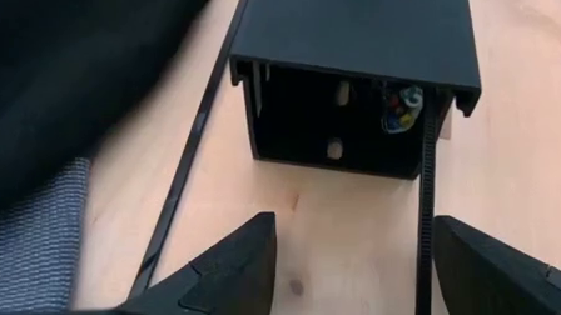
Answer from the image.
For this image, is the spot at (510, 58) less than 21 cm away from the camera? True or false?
true

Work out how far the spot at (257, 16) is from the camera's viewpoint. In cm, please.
9.1 cm

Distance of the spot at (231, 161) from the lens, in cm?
12.1 cm

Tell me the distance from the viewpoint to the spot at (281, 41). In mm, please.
87 mm

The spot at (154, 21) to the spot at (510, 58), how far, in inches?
5.0 in

